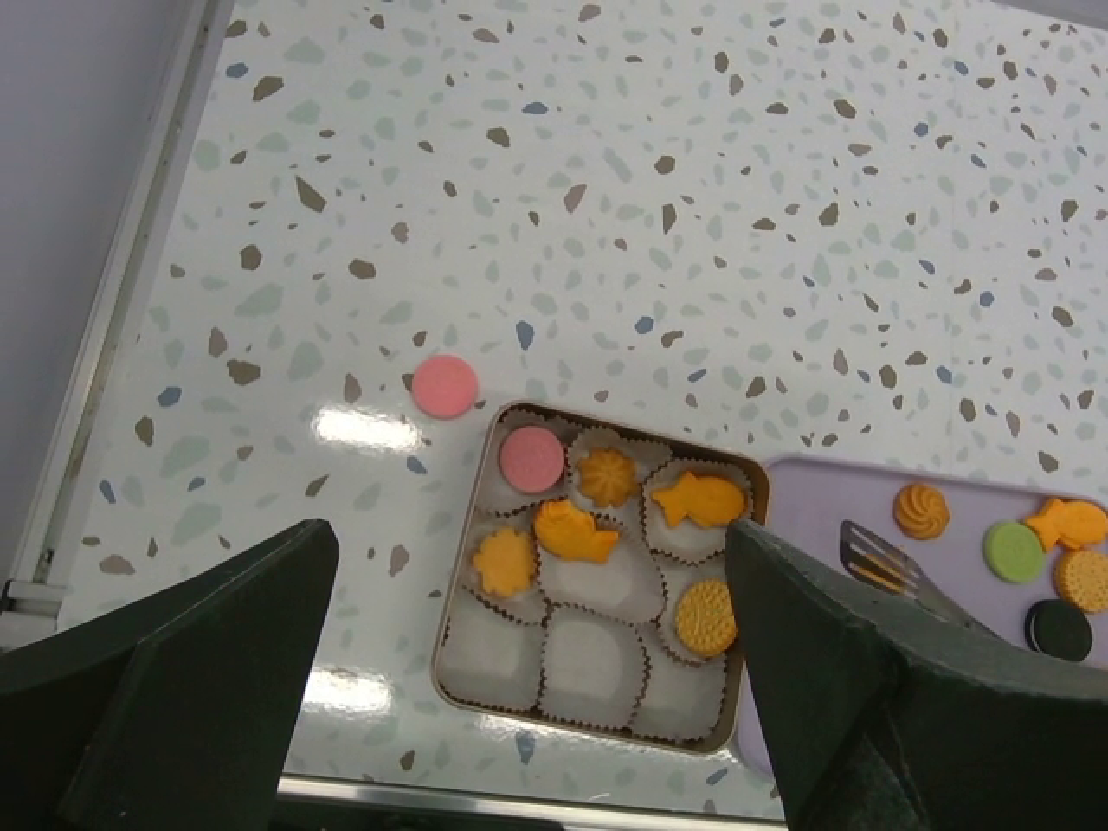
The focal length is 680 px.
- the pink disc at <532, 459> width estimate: 4.2 cm.
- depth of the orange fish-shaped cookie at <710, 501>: 45.7 cm.
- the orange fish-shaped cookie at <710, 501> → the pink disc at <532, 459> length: 12.4 cm.
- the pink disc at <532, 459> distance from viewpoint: 44.4 cm.
